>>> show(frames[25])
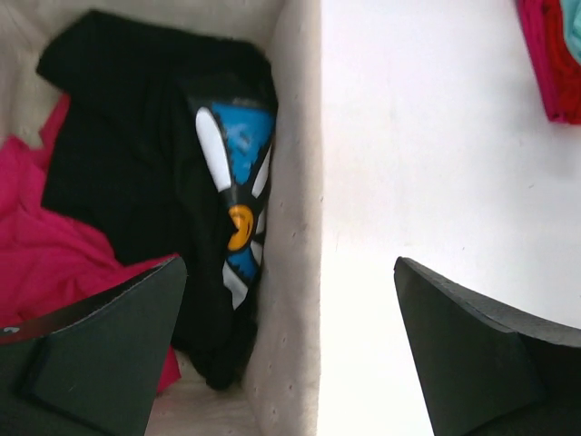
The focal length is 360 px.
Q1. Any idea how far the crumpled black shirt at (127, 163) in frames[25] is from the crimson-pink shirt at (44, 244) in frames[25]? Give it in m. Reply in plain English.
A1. A straight line from the crumpled black shirt at (127, 163) in frames[25] to the crimson-pink shirt at (44, 244) in frames[25] would be 0.087 metres long.

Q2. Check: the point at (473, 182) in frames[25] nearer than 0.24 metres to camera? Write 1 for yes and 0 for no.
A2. 0

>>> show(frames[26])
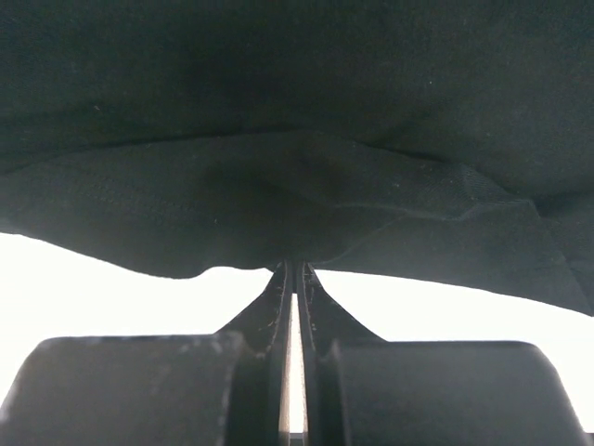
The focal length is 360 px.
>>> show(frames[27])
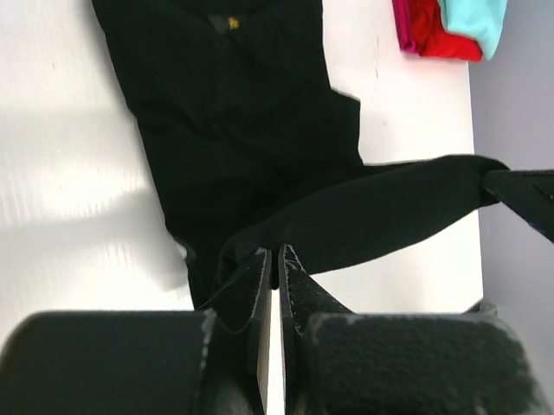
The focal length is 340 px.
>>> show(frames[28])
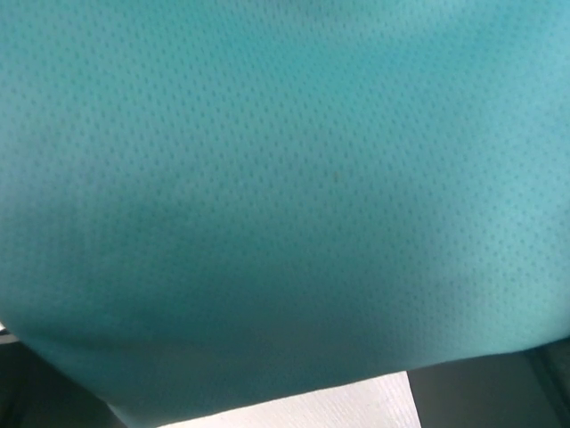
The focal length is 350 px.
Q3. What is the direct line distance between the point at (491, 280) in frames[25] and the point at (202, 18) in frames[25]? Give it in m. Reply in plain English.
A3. In the real scene, the point at (491, 280) in frames[25] and the point at (202, 18) in frames[25] are separated by 0.454 metres, point to point.

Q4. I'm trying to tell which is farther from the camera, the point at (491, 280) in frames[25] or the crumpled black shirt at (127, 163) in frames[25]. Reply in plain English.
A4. Between the point at (491, 280) in frames[25] and the crumpled black shirt at (127, 163) in frames[25], the greater distance from the camera belongs to the point at (491, 280) in frames[25].

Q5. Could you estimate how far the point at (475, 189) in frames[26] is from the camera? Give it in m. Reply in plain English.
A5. From the lens, the point at (475, 189) in frames[26] is about 0.141 metres away.

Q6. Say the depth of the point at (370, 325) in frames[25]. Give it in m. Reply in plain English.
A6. From where the picture was taken, the point at (370, 325) in frames[25] is about 0.410 metres away.

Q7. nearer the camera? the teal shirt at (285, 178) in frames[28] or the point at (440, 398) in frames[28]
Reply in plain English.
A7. Comparing how far the teal shirt at (285, 178) in frames[28] and the point at (440, 398) in frames[28] are from the camera, the nearer is the teal shirt at (285, 178) in frames[28].

